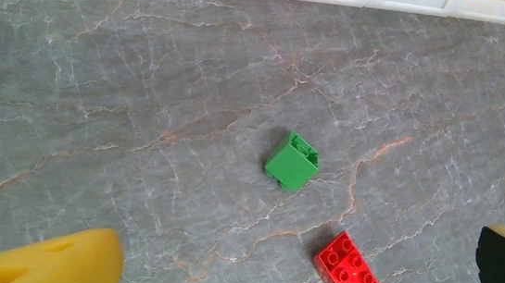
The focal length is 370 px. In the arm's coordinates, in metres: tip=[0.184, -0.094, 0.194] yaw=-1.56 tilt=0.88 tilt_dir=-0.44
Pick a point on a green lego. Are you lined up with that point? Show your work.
Green lego: pixel (293, 161)
Where the gripper would land if lowered vertically: (175, 236)
Error right in the image ≈ 0.080 m
Error up in the image ≈ 0.055 m
Image right, in the arm's axes = (cos(yaw), sin(yaw)) = (cos(-1.56), sin(-1.56)) = (0.011, -1.000)
Image up, in the arm's axes = (-sin(yaw), cos(yaw)) = (1.000, 0.011)
Move = error right × image right + error up × image up = 0.080 × (0.011, -1.000) + 0.055 × (1.000, 0.011) = (0.056, -0.079) m
Goal = tip + move = (0.184, -0.094) + (0.056, -0.079) = (0.240, -0.173) m
Length of the move = √(0.056² + (-0.079)²) = 0.097 m
Lined up (within 0.02 m)? 0.097 ≥ 0.02, so no
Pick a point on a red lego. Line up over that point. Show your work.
Red lego: pixel (347, 276)
Where the gripper would land if lowered vertically: (175, 236)
Error right in the image ≈ 0.129 m
Error up in the image ≈ -0.030 m
Image right, in the arm's axes = (cos(yaw), sin(yaw)) = (cos(-1.56), sin(-1.56)) = (0.011, -1.000)
Image up, in the arm's axes = (-sin(yaw), cos(yaw)) = (1.000, 0.011)
Move = error right × image right + error up × image up = 0.129 × (0.011, -1.000) + (-0.030) × (1.000, 0.011) = (-0.029, -0.129) m
Goal = tip + move = (0.184, -0.094) + (-0.029, -0.129) = (0.155, -0.223) m
Length of the move = √((-0.029)² + (-0.129)²) = 0.132 m
Lined up already (within 0.02 m)? 0.132 ≥ 0.02, so no
